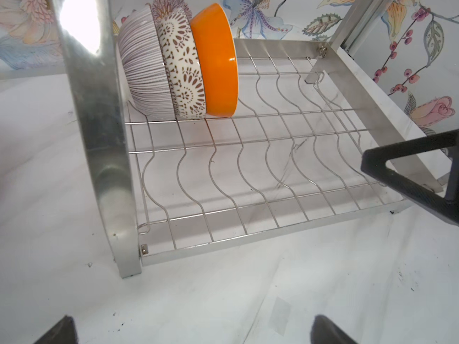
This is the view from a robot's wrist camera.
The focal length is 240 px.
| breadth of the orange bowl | 3.7 cm |
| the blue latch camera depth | Blue latch not found |
